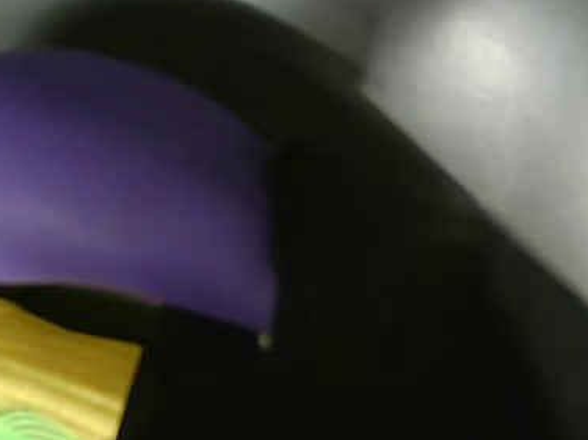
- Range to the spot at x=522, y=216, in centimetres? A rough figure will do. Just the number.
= 13
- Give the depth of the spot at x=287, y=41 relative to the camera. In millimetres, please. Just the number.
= 115
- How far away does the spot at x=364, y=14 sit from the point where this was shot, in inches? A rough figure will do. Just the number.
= 4
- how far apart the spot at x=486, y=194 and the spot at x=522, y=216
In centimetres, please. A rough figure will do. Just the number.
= 1
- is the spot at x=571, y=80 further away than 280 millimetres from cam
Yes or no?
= No.
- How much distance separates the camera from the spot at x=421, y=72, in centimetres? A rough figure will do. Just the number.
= 12
